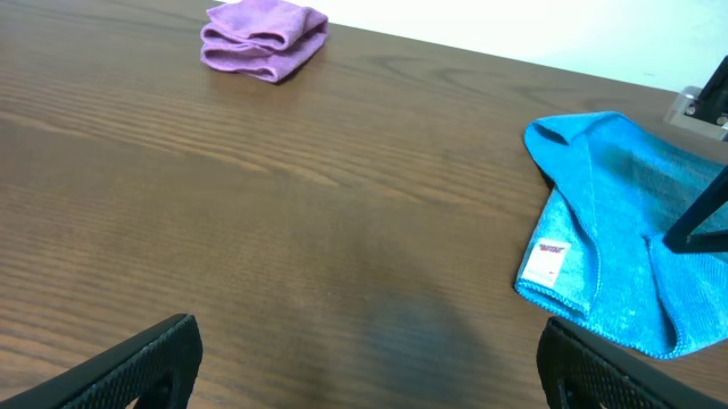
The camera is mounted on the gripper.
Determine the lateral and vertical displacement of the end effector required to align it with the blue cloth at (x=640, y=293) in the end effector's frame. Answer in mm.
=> right 210; down 112
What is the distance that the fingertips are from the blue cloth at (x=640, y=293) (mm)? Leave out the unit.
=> 282
